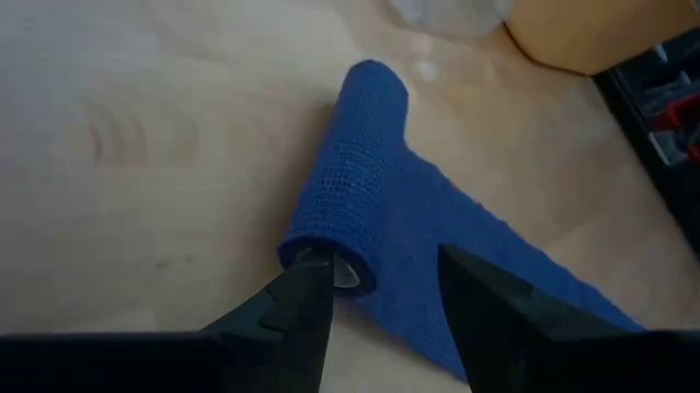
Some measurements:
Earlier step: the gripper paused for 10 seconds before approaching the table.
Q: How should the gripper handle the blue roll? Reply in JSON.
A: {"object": "blue roll", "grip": "gentle", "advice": "Grasp the rolled part without crushing it, and keep the loose end from snagging."}
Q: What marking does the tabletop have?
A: Wood grain
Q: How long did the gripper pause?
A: 10 seconds
Q: Ranking the point at (x=471, y=73) and the point at (x=175, y=119) by distance from the camera, which comes out farther?
A: The point at (x=471, y=73).
Q: Between the point at (x=199, y=323) and the small roll near (x=351, y=163), what's the distance?
A: ~2.8 in.
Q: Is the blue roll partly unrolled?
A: Yes, partly unrolled
Q: Which of these two is further from the camera: the point at (x=603, y=31), the small roll near (x=351, y=163)?
A: The point at (x=603, y=31).
